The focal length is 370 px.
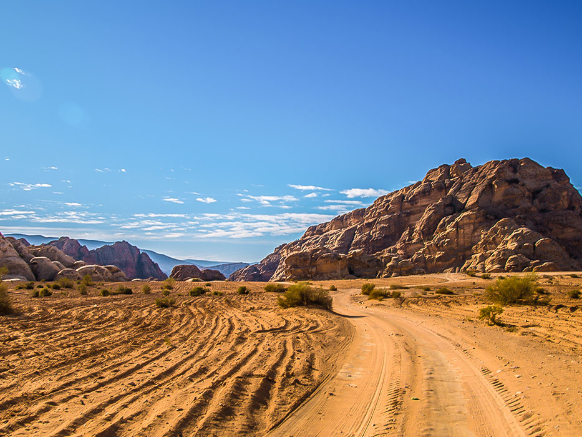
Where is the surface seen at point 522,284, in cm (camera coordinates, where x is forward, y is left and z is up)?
(1851, -1161, -334)

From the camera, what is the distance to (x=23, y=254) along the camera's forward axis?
194ft

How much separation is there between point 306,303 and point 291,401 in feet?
48.3

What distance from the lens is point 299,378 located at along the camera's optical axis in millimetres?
7610

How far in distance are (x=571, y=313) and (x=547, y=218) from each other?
63.6 m

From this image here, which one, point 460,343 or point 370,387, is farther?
point 460,343

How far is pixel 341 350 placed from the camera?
10.3 meters

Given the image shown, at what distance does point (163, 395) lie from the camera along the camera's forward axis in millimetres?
6144

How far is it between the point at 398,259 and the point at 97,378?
71267 millimetres

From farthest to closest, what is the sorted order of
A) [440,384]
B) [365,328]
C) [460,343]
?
[365,328] → [460,343] → [440,384]

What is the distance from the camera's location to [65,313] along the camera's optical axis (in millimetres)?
16069

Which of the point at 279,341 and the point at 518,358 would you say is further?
the point at 279,341

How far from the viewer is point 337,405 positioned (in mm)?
6182

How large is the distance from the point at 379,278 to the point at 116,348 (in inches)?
2370

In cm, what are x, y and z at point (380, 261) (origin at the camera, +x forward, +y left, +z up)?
(7385, -1781, -864)

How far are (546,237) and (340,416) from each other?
6460 cm

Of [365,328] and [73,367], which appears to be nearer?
[73,367]

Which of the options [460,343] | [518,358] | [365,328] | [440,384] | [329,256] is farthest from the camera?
[329,256]

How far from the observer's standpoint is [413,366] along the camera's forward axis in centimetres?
834

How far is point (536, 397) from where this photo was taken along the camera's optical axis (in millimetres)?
5942

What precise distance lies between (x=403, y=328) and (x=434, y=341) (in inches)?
111

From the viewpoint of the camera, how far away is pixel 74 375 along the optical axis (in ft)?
23.2

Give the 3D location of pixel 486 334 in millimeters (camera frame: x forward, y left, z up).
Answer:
(11689, -6144, -3636)
